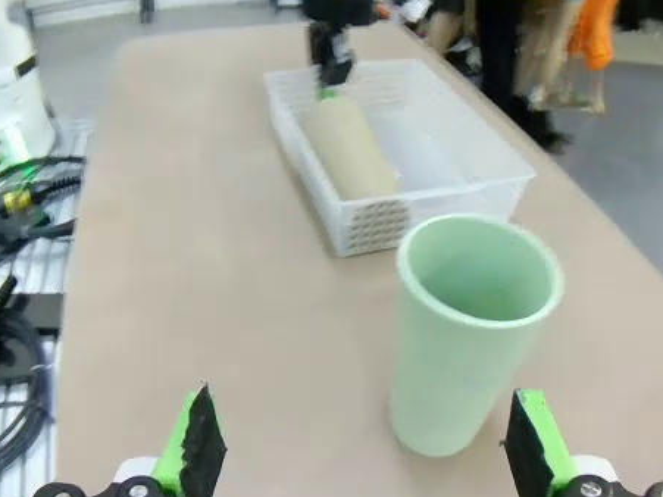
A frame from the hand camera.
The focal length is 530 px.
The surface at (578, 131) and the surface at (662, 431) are 2532mm apart.
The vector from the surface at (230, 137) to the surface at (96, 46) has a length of 3131mm.
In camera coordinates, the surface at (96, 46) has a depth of 3165mm.
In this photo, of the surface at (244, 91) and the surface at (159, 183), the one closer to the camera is the surface at (159, 183).
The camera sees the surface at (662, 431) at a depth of 360mm.
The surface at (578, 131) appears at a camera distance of 2545mm.
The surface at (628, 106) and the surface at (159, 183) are 3189mm apart.
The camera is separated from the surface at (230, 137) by 670mm.
